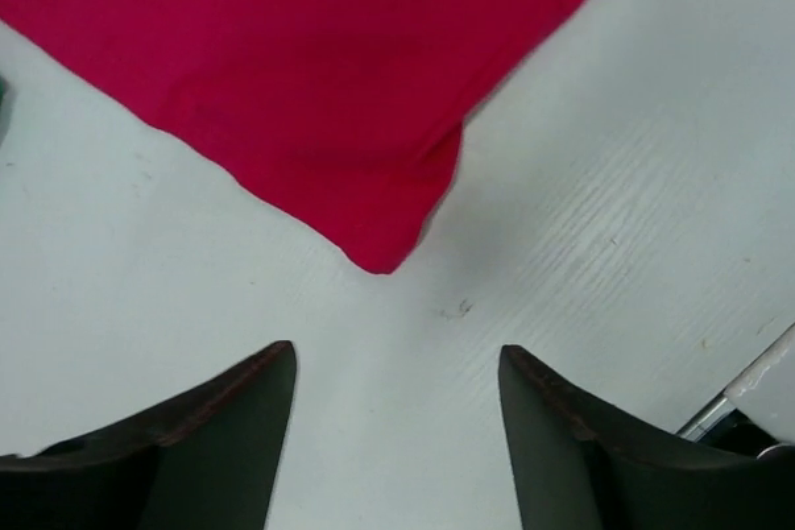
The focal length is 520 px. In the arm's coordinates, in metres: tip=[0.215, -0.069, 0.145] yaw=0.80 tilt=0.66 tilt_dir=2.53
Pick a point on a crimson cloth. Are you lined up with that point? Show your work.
Crimson cloth: pixel (326, 86)
Where the gripper would land, going straight down: (437, 272)
Offset right in the picture ≈ -0.055 m
Offset up in the picture ≈ 0.093 m
Picture right, in the arm's axes = (cos(yaw), sin(yaw)) = (cos(0.80), sin(0.80)) = (0.697, 0.717)
Picture up, in the arm's axes = (-sin(yaw), cos(yaw)) = (-0.717, 0.697)
Move = offset right × picture right + offset up × picture up = -0.055 × (0.697, 0.717) + 0.093 × (-0.717, 0.697) = (-0.105, 0.025) m
Target = tip + move = (0.215, -0.069) + (-0.105, 0.025) = (0.110, -0.044) m
Distance to move = √((-0.105)² + 0.025²) = 0.108 m
Lined up (within 0.02 m)? 0.108 ≥ 0.02, so no
